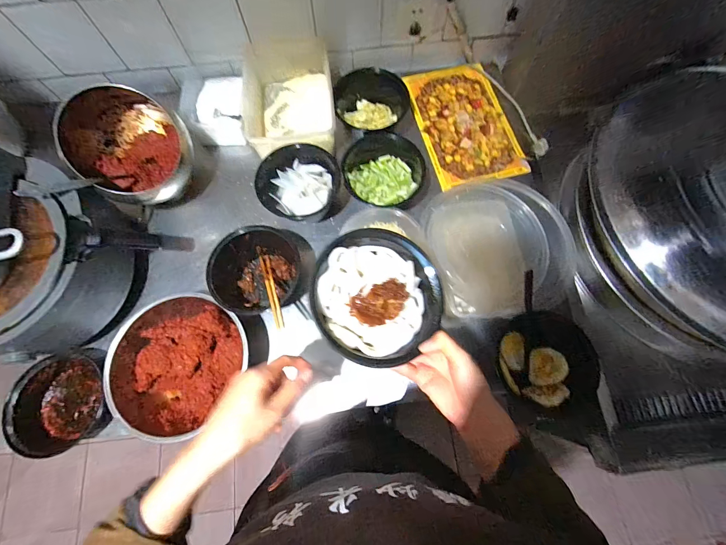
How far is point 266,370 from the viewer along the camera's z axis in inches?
13.78

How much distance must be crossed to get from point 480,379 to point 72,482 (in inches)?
69.51

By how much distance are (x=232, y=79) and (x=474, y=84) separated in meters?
0.626

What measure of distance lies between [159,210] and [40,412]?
44.6 centimetres

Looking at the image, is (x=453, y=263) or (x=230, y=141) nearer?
(x=453, y=263)

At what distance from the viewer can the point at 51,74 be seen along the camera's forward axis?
73.3 cm

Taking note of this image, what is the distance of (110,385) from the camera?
1.752ft

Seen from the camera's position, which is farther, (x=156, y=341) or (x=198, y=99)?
(x=198, y=99)

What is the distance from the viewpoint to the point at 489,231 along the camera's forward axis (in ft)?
2.024

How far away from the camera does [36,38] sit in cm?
66.9

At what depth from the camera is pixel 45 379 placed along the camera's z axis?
595 millimetres

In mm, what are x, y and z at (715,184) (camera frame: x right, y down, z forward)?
(629, -157, 555)

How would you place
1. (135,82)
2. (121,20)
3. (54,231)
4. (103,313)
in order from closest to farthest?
1. (54,231)
2. (103,313)
3. (121,20)
4. (135,82)

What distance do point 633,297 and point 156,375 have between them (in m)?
0.943

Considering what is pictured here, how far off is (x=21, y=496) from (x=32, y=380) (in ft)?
4.011

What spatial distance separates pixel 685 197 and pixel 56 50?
4.250 ft

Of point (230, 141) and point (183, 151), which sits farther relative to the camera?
point (230, 141)

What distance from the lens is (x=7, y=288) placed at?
488mm

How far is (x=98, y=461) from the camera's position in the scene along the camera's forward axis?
131.6cm

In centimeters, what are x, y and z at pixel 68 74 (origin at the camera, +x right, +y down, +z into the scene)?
(-70.0, -47.0, 74.1)

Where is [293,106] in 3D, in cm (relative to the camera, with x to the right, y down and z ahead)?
(-17.5, -42.1, 78.9)

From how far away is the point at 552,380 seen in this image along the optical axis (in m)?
0.570

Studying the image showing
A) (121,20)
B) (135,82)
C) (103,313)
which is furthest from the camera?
(135,82)
